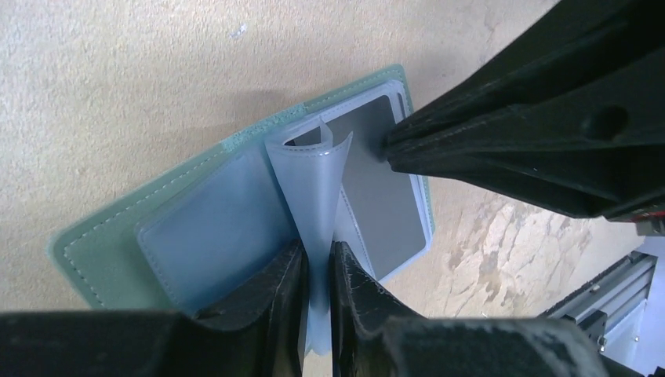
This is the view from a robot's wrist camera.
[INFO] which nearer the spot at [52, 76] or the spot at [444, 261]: The spot at [52, 76]
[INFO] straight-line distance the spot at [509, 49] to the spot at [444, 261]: 15.8 cm
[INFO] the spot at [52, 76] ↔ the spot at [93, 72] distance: 1.0 cm
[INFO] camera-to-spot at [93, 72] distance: 10.5 cm
